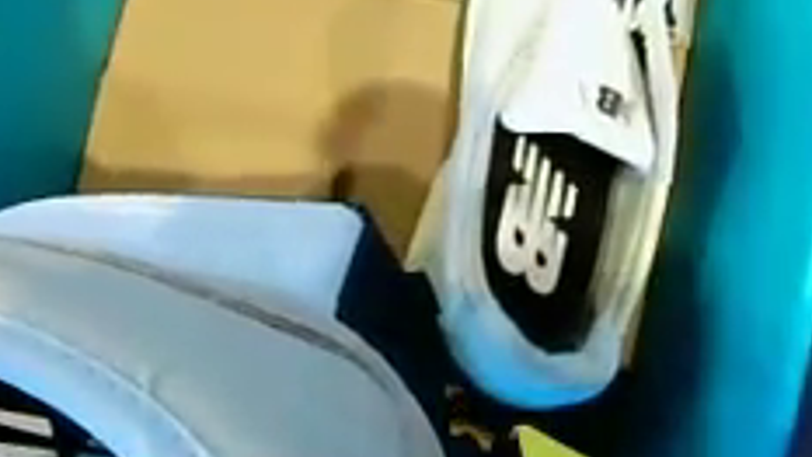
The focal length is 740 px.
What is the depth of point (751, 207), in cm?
25.5
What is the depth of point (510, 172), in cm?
29.1
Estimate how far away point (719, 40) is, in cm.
31.5
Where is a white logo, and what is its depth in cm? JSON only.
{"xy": [538, 204], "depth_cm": 29.3}
